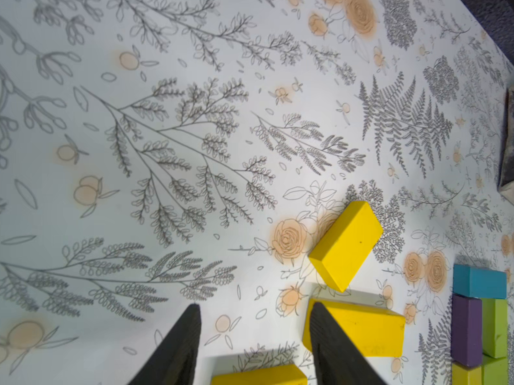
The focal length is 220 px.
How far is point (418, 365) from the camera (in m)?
0.207
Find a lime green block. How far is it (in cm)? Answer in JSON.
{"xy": [495, 306], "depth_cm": 25.0}
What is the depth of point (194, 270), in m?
0.125
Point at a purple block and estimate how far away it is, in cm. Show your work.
Pixel: (467, 353)
Opposite edges: (451, 330), (481, 330)
Apparent size = 481 - 451 = 30 px
True size ≈ 3.1 cm
Depth = focal length · true size / apparent size = 220 · 3.1 / 30 = 22.7 cm
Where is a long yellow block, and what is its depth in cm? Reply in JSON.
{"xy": [372, 326], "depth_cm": 16.4}
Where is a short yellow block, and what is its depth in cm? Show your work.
Pixel: (342, 250)
Opposite edges: (327, 231), (366, 256)
Apparent size = √((366 - 327)² + (256 - 231)²) = 46 px
True size ≈ 3.5 cm
Depth = focal length · true size / apparent size = 220 · 3.5 / 46 = 16.7 cm
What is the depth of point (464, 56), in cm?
28.0
